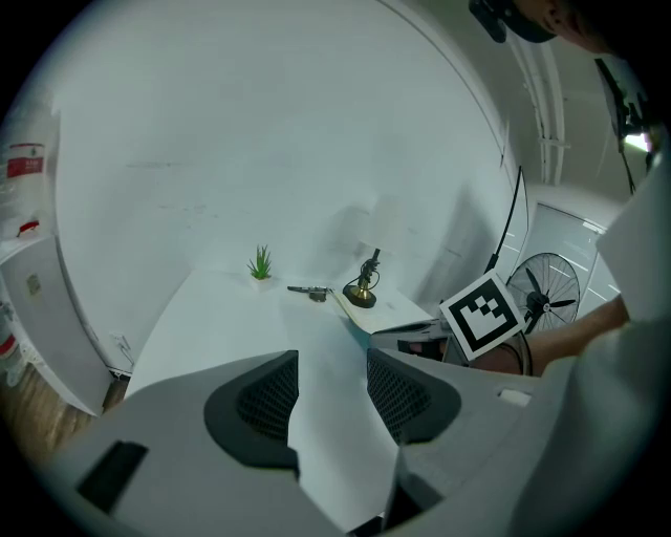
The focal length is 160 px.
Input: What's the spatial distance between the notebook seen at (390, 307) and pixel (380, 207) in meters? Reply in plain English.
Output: 0.387 meters or so.
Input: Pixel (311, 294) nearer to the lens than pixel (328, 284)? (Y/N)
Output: Y
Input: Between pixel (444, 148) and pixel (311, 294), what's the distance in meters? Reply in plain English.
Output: Looks like 0.946 meters.
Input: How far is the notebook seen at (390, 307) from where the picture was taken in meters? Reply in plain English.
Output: Close to 0.609 meters.
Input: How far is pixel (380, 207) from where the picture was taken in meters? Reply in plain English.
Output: Close to 0.467 meters.
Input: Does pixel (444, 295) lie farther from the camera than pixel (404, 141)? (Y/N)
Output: Y
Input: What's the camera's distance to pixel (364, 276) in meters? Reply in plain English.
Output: Around 0.550 meters.
